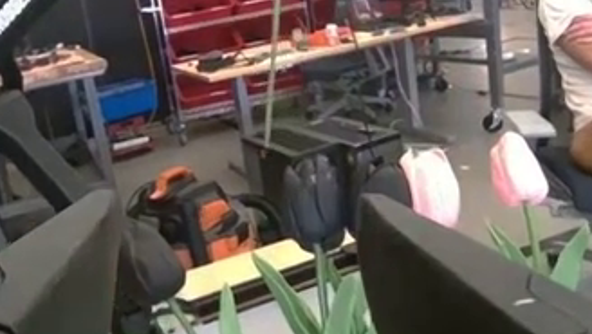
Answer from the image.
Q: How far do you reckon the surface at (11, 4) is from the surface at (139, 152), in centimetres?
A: Around 366.1 centimetres
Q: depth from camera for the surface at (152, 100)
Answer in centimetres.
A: Around 429.1 centimetres
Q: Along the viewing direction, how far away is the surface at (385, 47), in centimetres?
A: Around 407.8 centimetres
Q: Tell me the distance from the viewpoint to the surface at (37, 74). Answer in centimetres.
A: Around 248.3 centimetres
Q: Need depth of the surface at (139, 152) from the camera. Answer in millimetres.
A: Around 4154 millimetres
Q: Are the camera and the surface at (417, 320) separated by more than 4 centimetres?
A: Yes
